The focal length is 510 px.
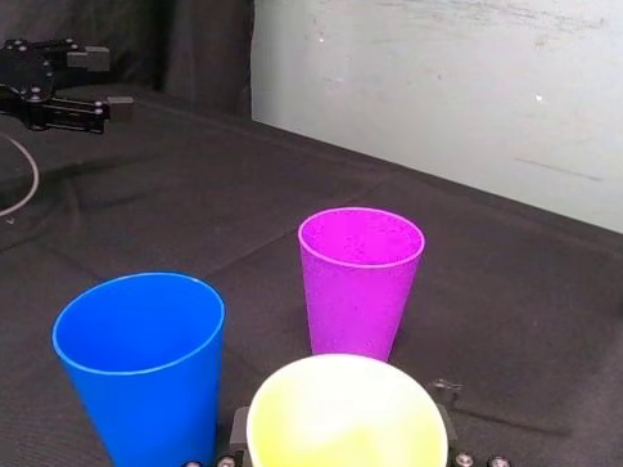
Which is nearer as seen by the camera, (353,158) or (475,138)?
(353,158)

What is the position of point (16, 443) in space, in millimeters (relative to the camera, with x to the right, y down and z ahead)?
(-142, 101, 234)

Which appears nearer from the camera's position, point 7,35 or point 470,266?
point 470,266

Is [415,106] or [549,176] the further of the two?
[415,106]

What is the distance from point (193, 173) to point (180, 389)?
15.16 inches

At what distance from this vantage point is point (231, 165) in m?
0.558

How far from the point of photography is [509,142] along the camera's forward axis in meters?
0.744

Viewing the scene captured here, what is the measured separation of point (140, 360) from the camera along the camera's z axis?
0.232 metres

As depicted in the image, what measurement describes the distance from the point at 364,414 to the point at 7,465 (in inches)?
6.78

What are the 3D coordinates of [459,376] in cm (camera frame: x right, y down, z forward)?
(8.4, 8.2, 28.5)

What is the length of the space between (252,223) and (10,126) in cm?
41.2

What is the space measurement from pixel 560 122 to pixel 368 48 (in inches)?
13.16

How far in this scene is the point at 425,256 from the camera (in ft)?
1.317

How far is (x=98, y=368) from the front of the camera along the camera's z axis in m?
0.210

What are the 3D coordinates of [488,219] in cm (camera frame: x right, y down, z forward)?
(16.0, -1.2, 45.9)

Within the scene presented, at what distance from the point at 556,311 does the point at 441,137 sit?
0.520m

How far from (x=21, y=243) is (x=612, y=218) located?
2.276 feet

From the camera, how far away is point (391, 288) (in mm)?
241

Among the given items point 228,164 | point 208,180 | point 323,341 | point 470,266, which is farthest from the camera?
point 228,164

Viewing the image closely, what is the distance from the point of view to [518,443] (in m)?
0.244

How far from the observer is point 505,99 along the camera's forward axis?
72.9cm

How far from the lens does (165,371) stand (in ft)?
0.552

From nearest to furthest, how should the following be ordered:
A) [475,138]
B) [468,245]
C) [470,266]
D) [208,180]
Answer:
1. [470,266]
2. [468,245]
3. [208,180]
4. [475,138]
